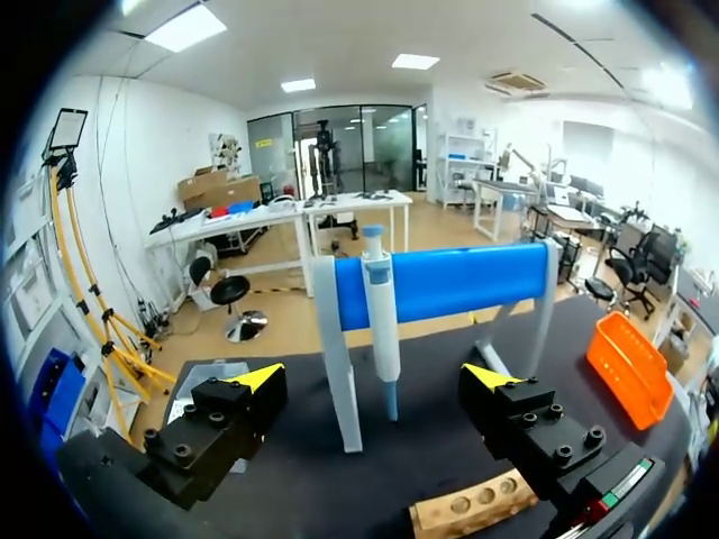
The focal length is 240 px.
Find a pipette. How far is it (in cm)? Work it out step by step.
Location: (382, 316)
Edges: (370, 324), (397, 321)
Size in pixels = sqrt((397 - 370)^2 + (324 - 321)^2) = 27 px
Physical size: about 2.3 cm
Depth = focal length * physical size / size in pixels = 240 * 2.3 / 27 = 20.4 cm
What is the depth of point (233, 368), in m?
0.377
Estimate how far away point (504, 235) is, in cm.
304.2
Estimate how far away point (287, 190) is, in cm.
501.0
